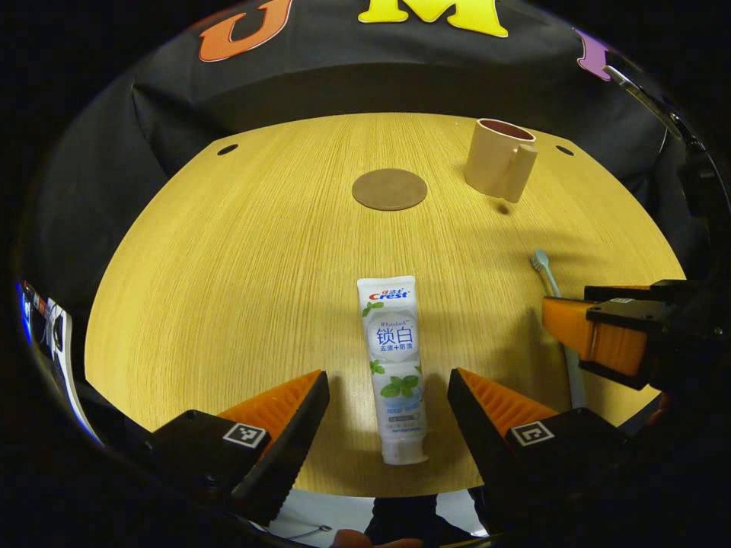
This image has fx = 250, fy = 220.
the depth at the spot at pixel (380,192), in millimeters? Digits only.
251
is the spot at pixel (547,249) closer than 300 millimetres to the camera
Yep
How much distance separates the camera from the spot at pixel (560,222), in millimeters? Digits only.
216
